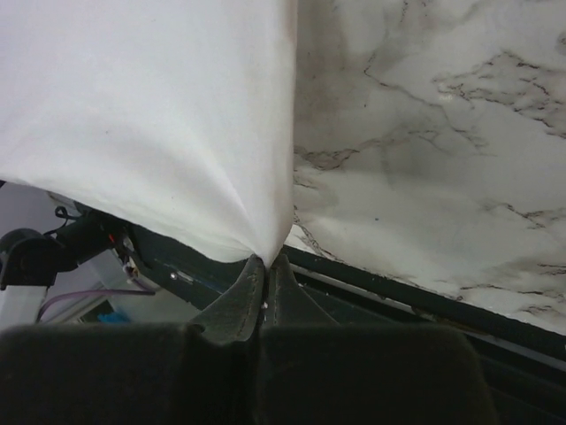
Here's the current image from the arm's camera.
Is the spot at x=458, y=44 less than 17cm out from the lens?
yep
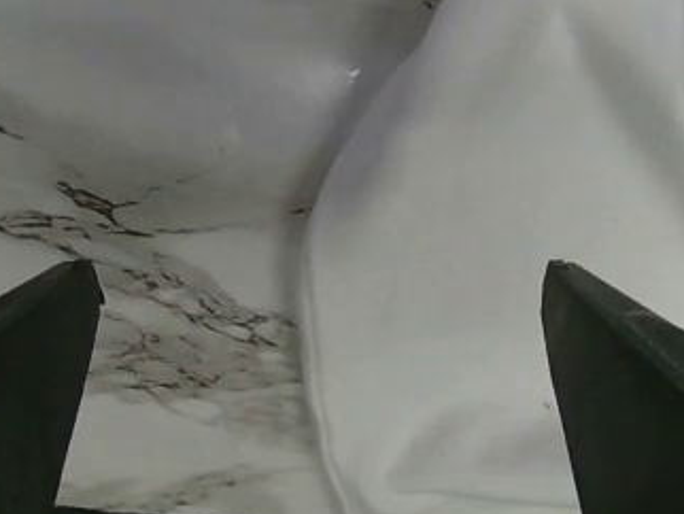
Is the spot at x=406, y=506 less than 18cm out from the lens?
nope
